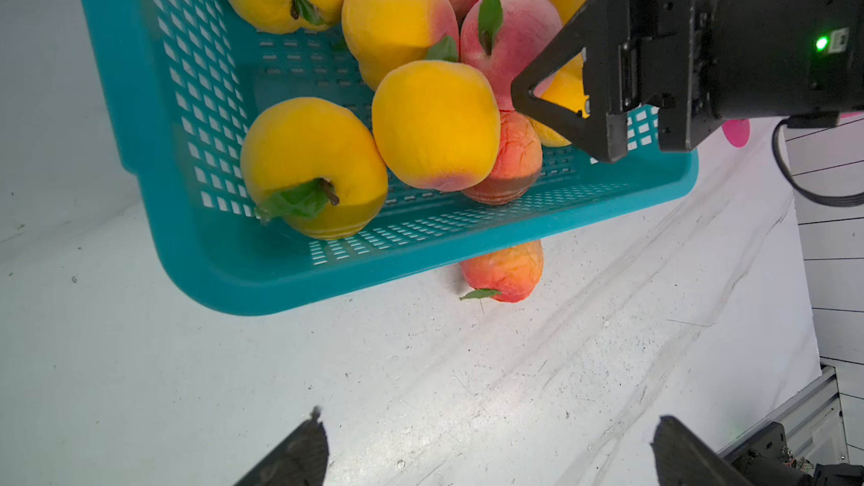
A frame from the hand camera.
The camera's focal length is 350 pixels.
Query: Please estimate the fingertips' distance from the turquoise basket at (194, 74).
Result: 196 mm
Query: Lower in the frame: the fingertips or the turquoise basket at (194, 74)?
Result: the fingertips
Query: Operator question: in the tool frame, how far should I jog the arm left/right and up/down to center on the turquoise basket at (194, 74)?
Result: left: 136 mm, up: 78 mm
